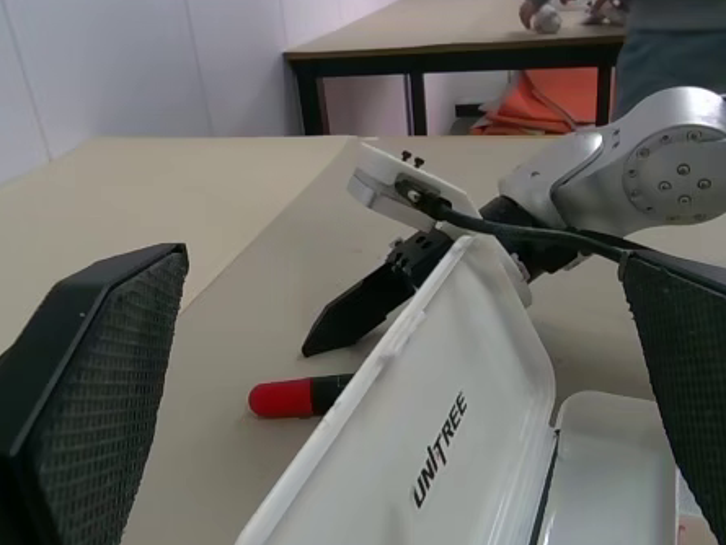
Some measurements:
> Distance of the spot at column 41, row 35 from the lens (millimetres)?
Approximately 742 mm.
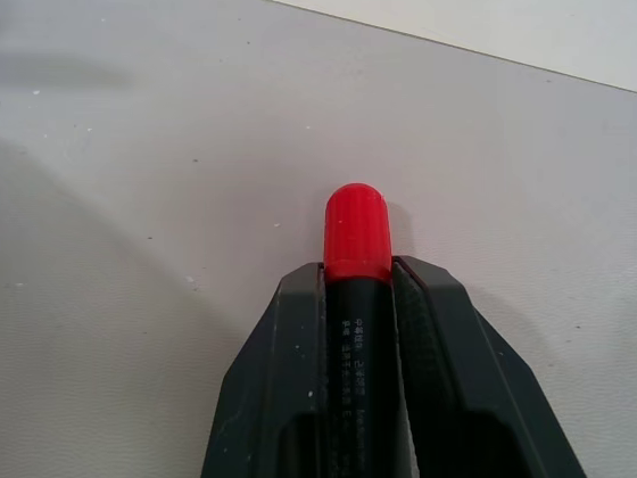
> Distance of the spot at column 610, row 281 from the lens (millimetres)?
Approximately 111 mm.
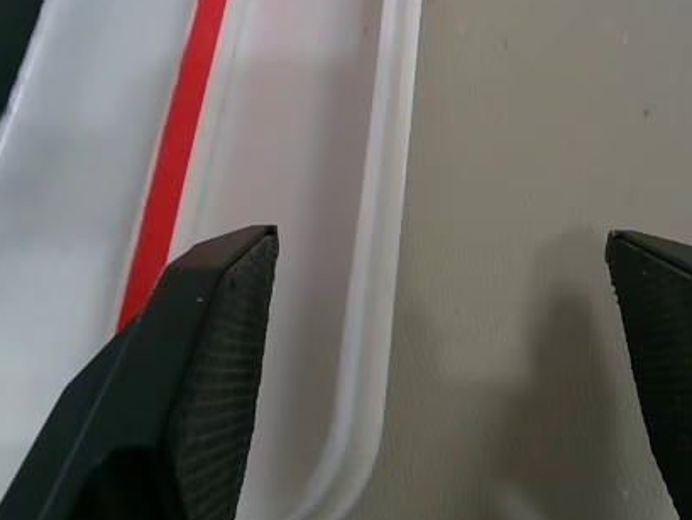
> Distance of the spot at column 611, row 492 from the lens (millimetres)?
Approximately 101 mm.
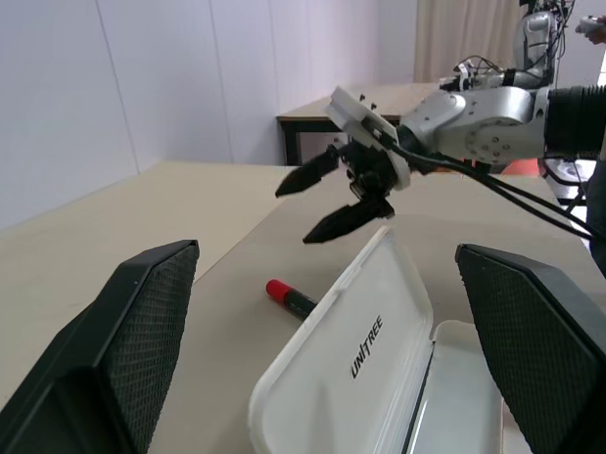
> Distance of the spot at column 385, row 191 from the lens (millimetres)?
Approximately 337 mm.
